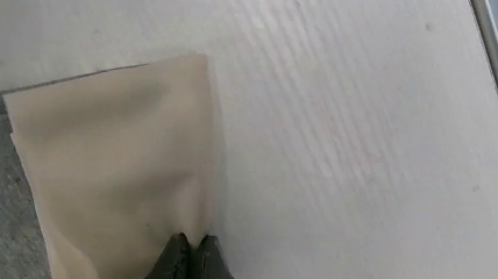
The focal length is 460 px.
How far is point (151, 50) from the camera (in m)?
0.145
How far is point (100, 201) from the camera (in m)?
0.148
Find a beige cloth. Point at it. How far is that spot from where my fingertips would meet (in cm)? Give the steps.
Where the fingertips would meet: at (197, 243), depth ≈ 14.8 cm
Beige cloth: at (113, 144), depth ≈ 14.6 cm
Forward = object depth - fingertip depth = 14.6 - 14.8 = -0.2 cm
Right of the fingertips ≈ -2.7 cm
Down from the fingertips ≈ -3.2 cm
Distance = √(forward² + right² + down²) = √((-0.2)² + (-2.7)² + (-3.2)²) = 4.2 cm
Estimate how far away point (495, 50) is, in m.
0.149
